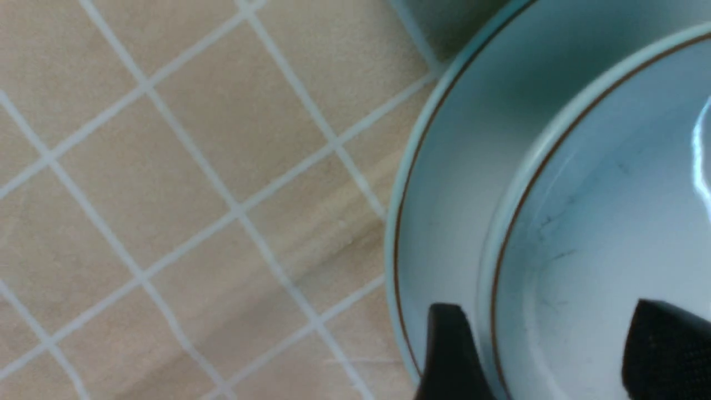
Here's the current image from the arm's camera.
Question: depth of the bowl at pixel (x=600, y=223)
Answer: The bowl at pixel (x=600, y=223) sits about 162mm away.

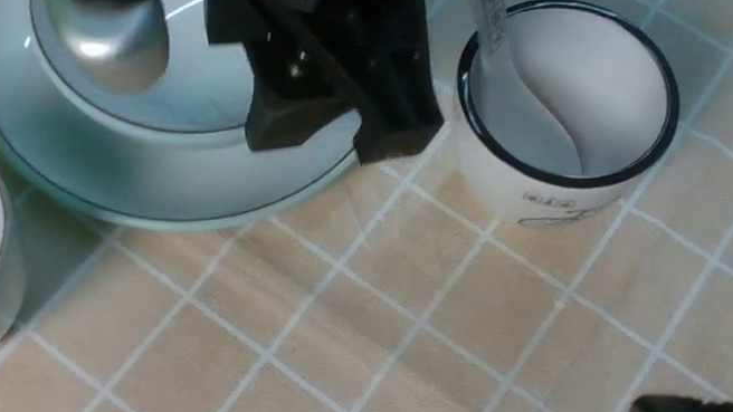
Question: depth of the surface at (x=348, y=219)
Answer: The surface at (x=348, y=219) sits about 411mm away.

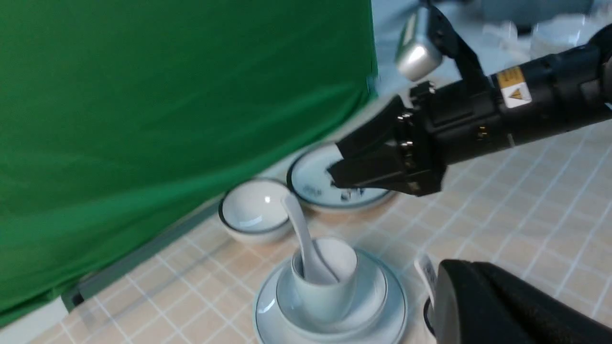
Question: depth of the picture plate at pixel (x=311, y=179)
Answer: The picture plate at pixel (x=311, y=179) sits about 739mm away.

